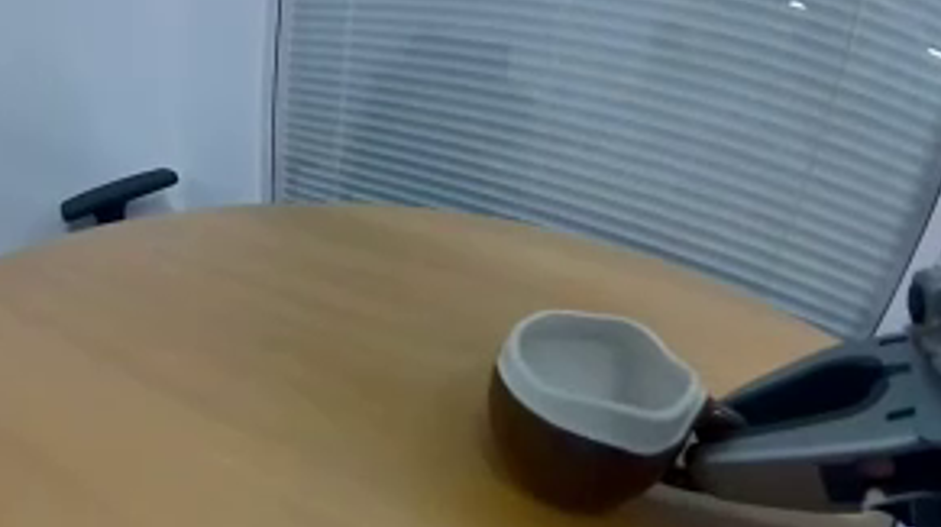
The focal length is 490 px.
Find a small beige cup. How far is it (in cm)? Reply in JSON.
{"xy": [596, 408], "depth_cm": 19.0}
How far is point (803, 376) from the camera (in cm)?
20.2
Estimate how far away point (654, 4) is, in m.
0.52
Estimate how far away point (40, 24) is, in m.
0.61
